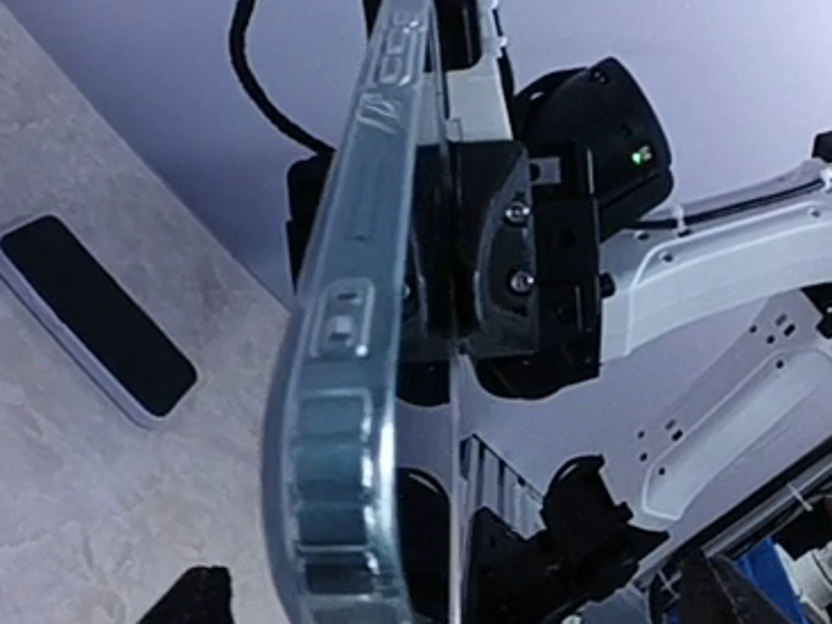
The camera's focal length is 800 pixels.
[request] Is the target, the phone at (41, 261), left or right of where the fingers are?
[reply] Going by the photo, left.
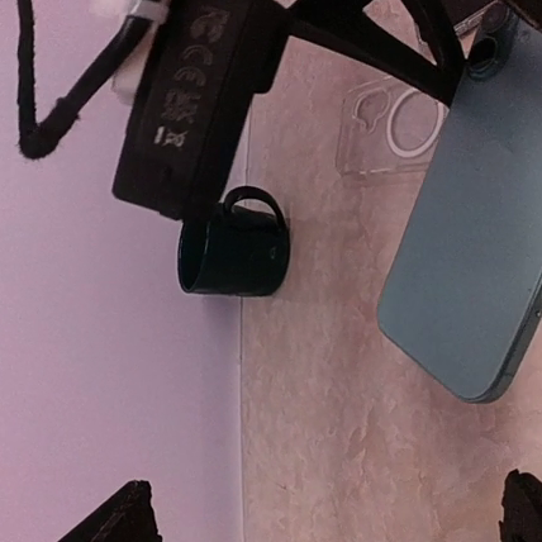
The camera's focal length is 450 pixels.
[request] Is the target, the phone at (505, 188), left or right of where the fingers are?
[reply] Going by the photo, right.
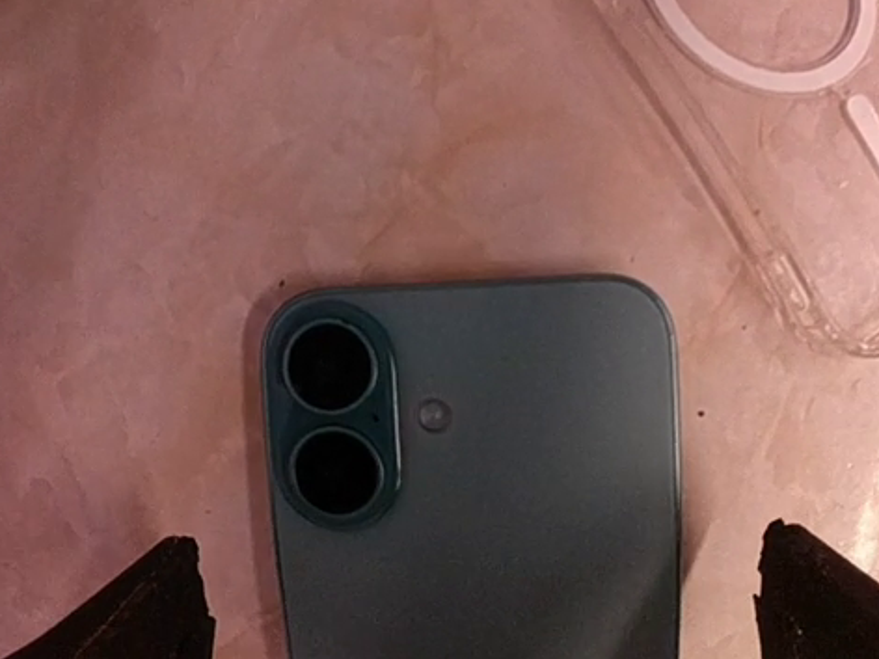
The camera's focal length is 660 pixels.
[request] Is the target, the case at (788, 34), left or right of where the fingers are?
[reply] Going by the photo, right.
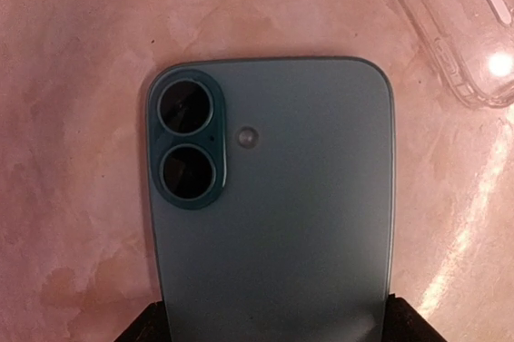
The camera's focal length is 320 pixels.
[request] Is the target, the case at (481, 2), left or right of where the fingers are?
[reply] Going by the photo, right.
